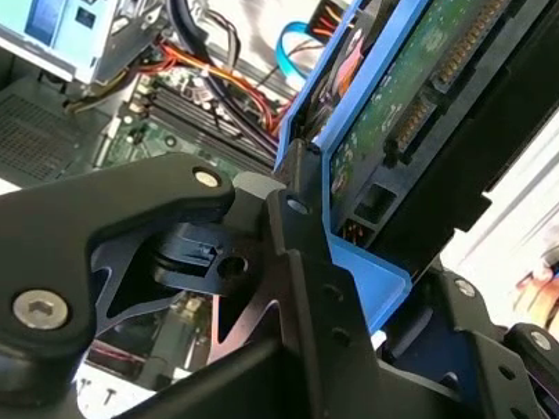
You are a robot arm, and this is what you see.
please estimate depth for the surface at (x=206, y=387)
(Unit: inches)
2.8

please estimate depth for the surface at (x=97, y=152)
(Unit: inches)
21.7

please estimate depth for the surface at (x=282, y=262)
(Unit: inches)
3.8

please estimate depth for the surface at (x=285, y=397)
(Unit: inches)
3.0

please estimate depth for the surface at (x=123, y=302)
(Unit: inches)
4.3

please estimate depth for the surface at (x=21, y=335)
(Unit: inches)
2.5

